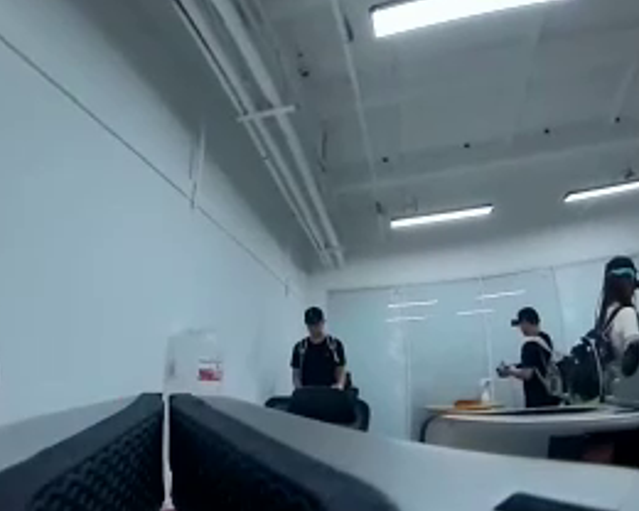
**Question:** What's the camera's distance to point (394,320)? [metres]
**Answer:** That's 5.145 metres.

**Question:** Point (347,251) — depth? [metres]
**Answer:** Depth: 5.491 metres.

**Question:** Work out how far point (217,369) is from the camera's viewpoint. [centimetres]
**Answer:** 176.7 centimetres or so.

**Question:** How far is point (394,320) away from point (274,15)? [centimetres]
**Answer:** The distance is about 392.2 centimetres.

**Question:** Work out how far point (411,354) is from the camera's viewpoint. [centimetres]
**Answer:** The depth is 498.5 centimetres.

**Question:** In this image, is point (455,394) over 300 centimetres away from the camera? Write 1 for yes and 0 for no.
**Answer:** 1

